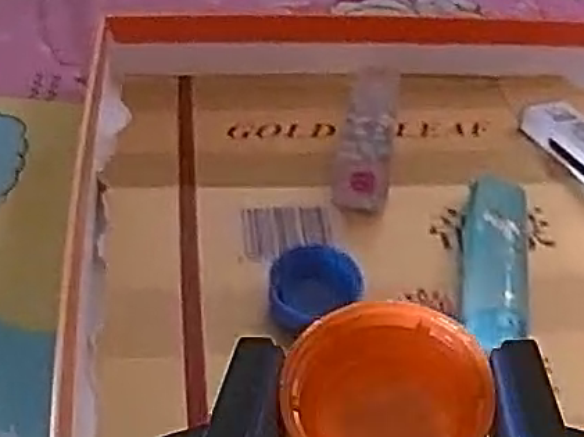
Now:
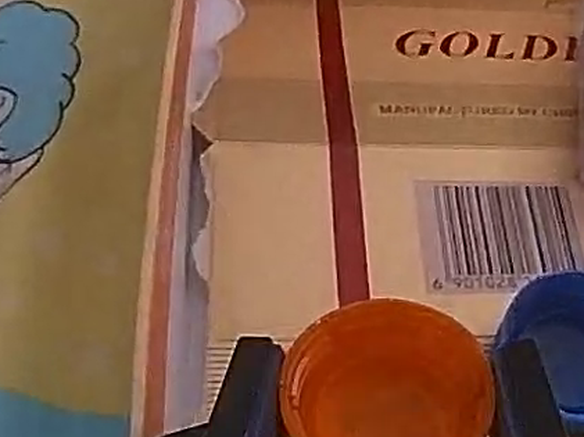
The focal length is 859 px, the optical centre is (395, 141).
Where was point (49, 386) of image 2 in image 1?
[12, 316]
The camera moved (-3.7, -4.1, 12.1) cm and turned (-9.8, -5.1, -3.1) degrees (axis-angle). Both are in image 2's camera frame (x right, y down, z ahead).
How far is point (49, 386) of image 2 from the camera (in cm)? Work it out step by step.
In image 1: (12, 316)
Lens distortion: too large to triangulate
Depth ≈ 15.0 cm
